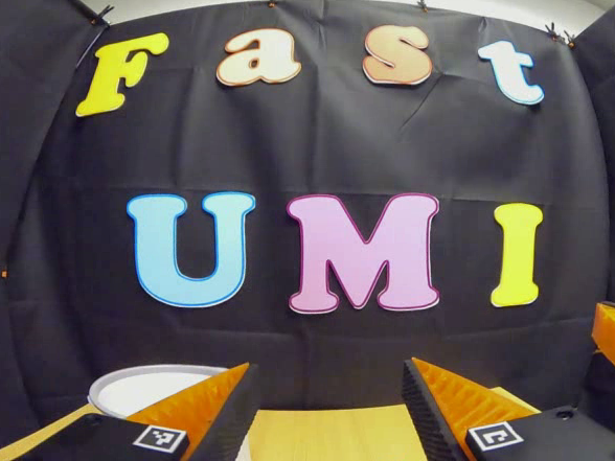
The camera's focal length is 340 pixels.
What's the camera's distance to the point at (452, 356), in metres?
0.688
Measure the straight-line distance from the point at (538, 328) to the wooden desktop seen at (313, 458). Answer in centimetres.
64.0
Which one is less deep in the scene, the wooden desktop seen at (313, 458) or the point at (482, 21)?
wooden desktop seen at (313, 458)
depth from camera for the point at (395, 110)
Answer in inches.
28.9
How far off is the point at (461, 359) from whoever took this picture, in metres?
0.686
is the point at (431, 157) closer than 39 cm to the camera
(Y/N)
N
